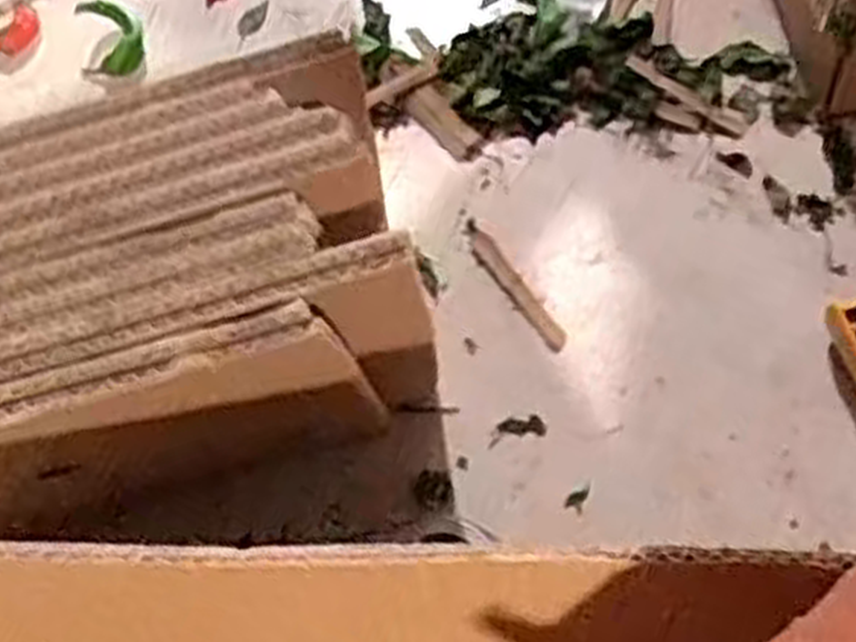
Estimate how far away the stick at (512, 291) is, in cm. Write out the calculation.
Opposite edges: (465, 224), (562, 349)
True span ≈ 10.0 cm
Apparent span = √((562 - 465)² + (349 - 224)²) = 158 px
Focal length ≈ 1160 px
Distance = focal length × true span / apparent span = 1160 × 10.0 / 158 = 73.4 cm
